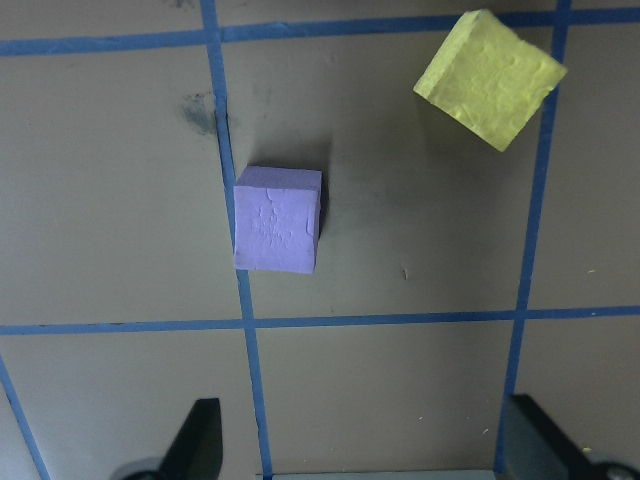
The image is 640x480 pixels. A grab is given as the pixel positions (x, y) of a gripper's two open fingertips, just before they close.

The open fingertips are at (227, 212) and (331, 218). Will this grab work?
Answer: Yes

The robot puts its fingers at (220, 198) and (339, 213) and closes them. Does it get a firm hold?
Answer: Yes

